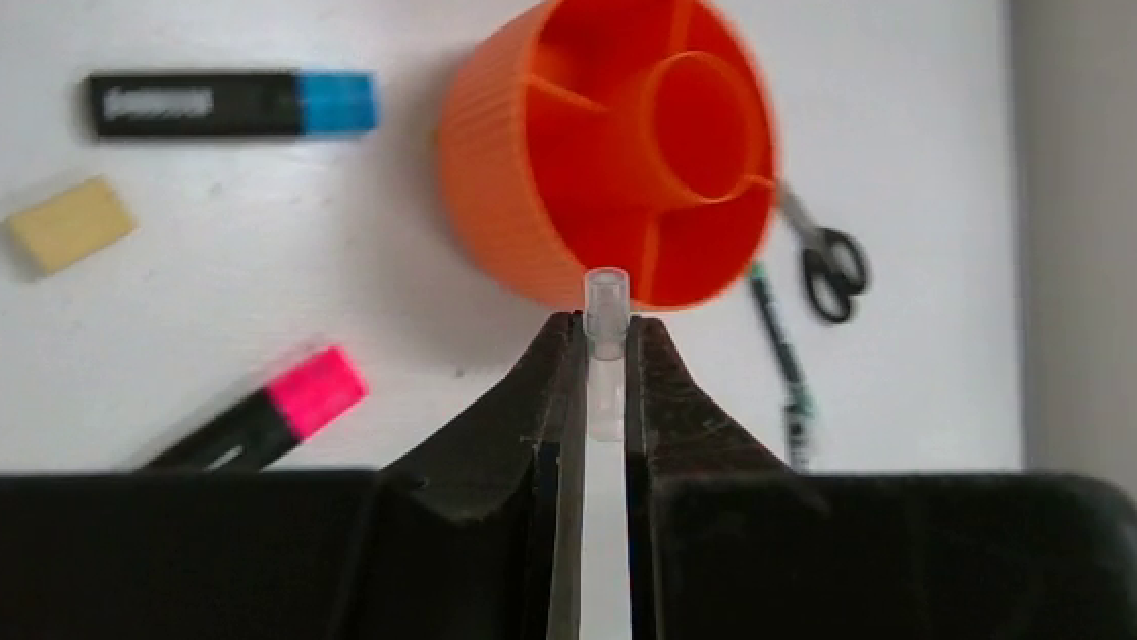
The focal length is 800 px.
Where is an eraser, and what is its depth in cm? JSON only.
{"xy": [82, 221], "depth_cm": 27.3}
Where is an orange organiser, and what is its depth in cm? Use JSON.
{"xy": [608, 125], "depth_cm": 32.0}
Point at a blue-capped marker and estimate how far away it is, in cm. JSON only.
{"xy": [259, 100], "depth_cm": 31.2}
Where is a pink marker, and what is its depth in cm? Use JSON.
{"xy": [314, 394], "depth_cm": 31.3}
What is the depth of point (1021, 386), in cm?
73.9
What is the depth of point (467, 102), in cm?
33.1
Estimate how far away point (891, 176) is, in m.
0.631
